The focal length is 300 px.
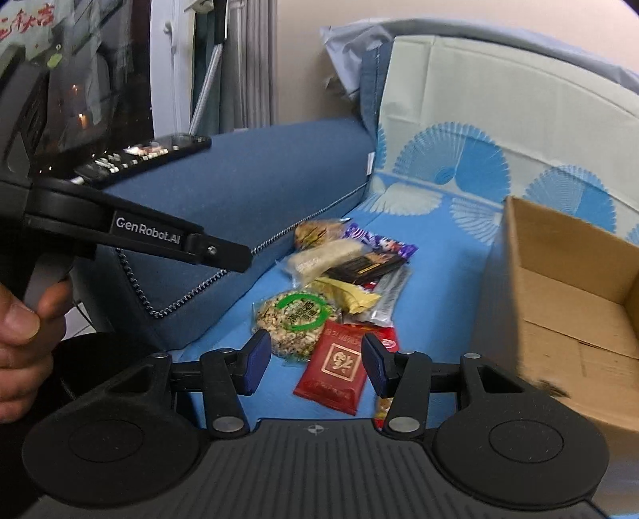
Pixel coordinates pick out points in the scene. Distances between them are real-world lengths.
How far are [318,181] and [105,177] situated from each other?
0.327 m

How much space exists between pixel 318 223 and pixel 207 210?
7.15 inches

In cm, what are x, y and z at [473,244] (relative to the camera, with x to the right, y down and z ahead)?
(28.6, -4.3, 49.5)

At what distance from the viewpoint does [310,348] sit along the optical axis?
256 millimetres

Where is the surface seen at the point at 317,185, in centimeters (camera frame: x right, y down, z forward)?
(0.1, -13.6, 47.8)

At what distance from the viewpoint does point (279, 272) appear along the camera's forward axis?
0.415m

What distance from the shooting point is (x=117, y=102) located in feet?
2.797

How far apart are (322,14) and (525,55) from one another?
66.8 cm

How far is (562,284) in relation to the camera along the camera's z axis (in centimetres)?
34.3

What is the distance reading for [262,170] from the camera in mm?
367

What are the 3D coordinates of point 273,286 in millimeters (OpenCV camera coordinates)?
(-56, 24, 385)

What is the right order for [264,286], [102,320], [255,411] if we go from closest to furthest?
1. [255,411]
2. [102,320]
3. [264,286]

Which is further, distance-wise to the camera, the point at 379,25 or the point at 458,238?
the point at 379,25

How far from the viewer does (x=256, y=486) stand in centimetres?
4.0

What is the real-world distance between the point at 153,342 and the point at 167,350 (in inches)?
0.77

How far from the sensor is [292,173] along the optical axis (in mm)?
415

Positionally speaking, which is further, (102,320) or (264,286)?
(264,286)

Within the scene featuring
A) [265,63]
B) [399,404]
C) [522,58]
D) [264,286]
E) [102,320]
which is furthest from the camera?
[265,63]

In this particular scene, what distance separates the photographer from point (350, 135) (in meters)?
0.584

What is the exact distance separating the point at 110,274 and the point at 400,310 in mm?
315

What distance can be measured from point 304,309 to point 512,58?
0.709 m

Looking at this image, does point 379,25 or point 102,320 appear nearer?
point 102,320

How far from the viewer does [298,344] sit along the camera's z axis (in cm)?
25.7
